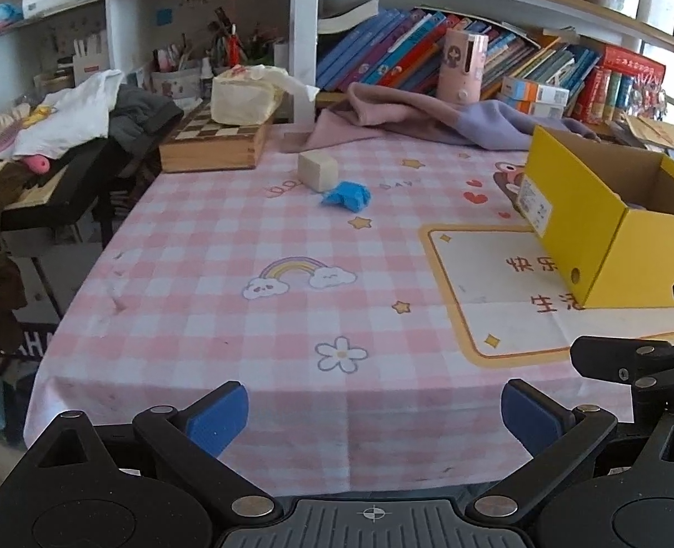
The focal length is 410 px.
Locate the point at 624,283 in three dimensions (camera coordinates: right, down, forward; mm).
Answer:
(287, 8, 344)

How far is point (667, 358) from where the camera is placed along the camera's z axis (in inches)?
4.15

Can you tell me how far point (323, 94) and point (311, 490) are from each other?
0.71 metres

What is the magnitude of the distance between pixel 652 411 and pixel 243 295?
0.33 meters

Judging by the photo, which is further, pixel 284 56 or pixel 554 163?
pixel 284 56

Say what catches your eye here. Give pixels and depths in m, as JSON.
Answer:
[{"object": "wooden chessboard box", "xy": [214, 146], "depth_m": 0.566}, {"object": "cream tissue pack", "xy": [244, 99], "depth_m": 0.572}, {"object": "pink cylinder", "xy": [465, 68], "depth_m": 0.689}, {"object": "table", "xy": [180, 302], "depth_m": 0.366}, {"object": "pale rectangular block", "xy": [318, 169], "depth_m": 0.516}]

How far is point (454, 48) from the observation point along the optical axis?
682 millimetres

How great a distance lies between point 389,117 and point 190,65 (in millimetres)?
503

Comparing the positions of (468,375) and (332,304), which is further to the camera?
(332,304)

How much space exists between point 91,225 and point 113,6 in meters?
0.55

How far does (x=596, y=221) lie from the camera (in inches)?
13.38

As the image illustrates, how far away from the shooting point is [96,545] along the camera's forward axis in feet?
0.15

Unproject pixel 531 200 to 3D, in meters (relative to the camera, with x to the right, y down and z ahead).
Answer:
(0.247, -0.096, 0.485)

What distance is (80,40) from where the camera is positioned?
732 mm

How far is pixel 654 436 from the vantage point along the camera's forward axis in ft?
0.21

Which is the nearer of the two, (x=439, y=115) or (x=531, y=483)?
(x=531, y=483)

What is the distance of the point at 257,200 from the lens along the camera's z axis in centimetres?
51.5

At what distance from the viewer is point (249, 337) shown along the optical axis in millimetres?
335
